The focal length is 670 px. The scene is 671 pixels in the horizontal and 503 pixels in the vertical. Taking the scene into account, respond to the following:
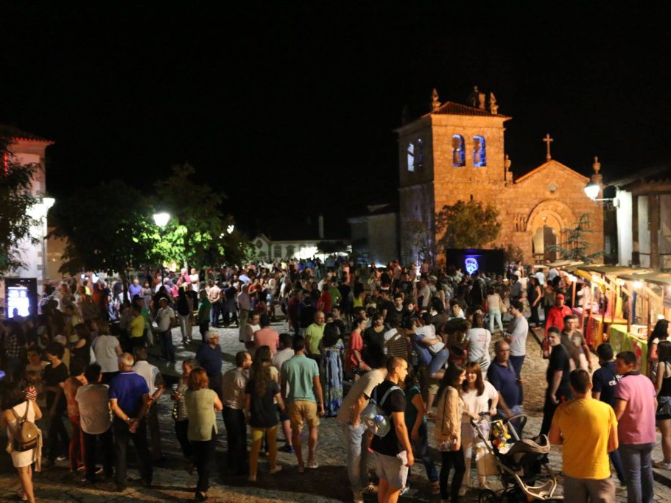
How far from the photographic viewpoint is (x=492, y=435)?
6.46 meters

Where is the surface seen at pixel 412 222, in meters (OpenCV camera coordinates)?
(4.60, -1.77, 40.20)

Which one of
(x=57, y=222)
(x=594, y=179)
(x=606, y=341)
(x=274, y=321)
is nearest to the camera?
(x=606, y=341)

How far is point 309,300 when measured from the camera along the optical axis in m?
16.7

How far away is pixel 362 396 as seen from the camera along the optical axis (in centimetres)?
624

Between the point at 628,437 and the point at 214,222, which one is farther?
the point at 214,222

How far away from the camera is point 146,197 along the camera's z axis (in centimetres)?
2222

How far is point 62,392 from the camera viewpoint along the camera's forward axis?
26.3 ft

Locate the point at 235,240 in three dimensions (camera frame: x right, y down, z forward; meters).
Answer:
(-3.63, -0.40, 24.22)

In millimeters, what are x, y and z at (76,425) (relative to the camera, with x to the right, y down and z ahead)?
(-3010, 2018, 7761)

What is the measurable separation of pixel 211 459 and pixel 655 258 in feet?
47.3

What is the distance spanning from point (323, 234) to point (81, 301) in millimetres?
60029

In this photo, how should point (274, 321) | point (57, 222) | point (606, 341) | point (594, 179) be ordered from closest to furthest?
point (606, 341) < point (594, 179) < point (274, 321) < point (57, 222)

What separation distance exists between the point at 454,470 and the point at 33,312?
1130 centimetres

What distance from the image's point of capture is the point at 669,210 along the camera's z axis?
17696 mm

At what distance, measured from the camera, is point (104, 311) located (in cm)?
1787

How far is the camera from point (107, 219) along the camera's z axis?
1983 cm

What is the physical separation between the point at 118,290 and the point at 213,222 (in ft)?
13.0

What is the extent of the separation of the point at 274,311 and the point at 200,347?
1439 centimetres

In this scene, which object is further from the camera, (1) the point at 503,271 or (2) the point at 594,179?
(1) the point at 503,271

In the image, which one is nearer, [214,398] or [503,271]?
[214,398]

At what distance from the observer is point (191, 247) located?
2222cm

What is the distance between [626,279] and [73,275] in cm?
1809
